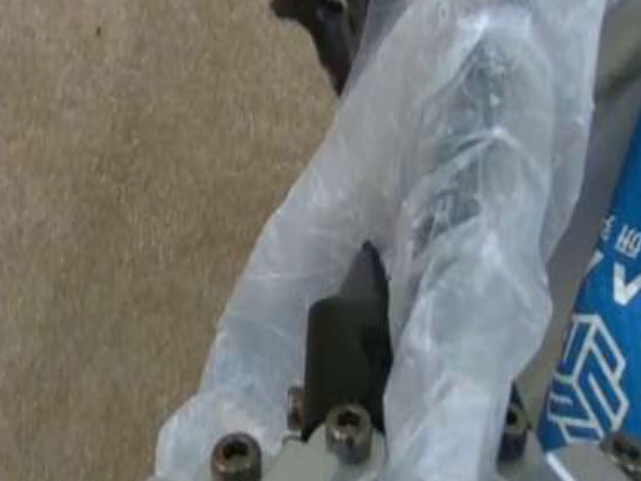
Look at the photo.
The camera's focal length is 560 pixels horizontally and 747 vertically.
Input: distance camera the spot at pixel (44, 66)
(in millimetres) Digits only.
Output: 425
Input: So how far is the spot at pixel (634, 460) from the spot at pixel (44, 66)? (in millimetres) Digits only.
Output: 437
Input: i need the depth for the spot at pixel (31, 434)
(in millimetres) Digits only.
Output: 350
Input: What's the camera depth reading for the spot at pixel (198, 163)? (in millimetres) Digits only.
Output: 429
Input: How far would I have to move to get from the spot at pixel (87, 233) to the spot at pixel (174, 51) in a straight line? (in millimetres) Digits only.
Output: 131
Input: Find which of the spot at pixel (242, 95) and the spot at pixel (87, 233) lies farther from the camera.
Output: spot at pixel (242, 95)
Input: From where this photo was taken, how far away is the spot at pixel (174, 51)? (in millimetres) Digits only.
Output: 453
